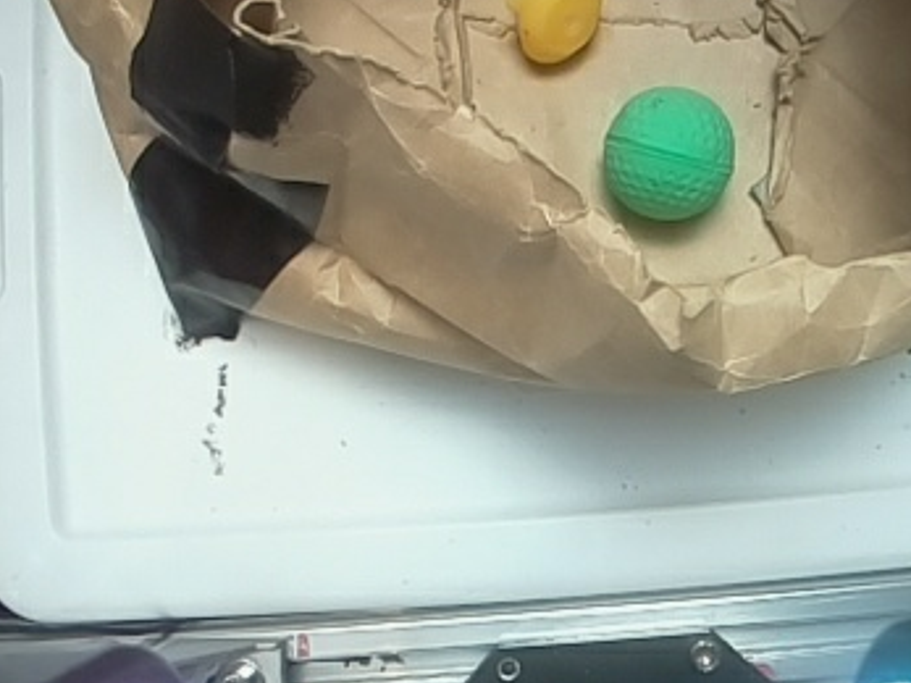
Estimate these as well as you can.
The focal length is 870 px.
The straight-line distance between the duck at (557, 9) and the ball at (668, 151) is 6.1 centimeters.
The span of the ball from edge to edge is 3.9 centimeters.
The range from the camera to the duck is 27.5 centimeters.
